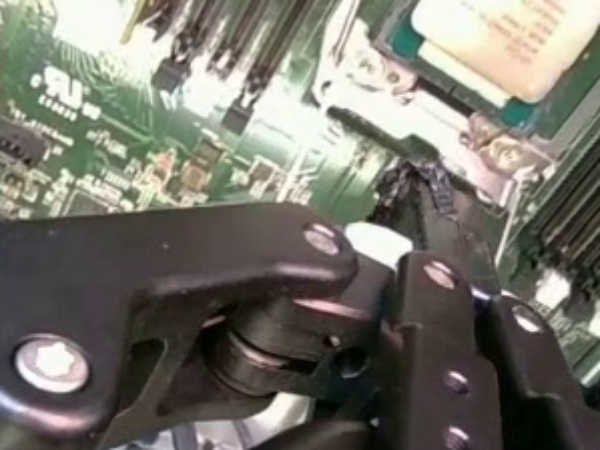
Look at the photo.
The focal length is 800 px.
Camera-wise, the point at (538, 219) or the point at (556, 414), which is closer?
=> point at (556, 414)
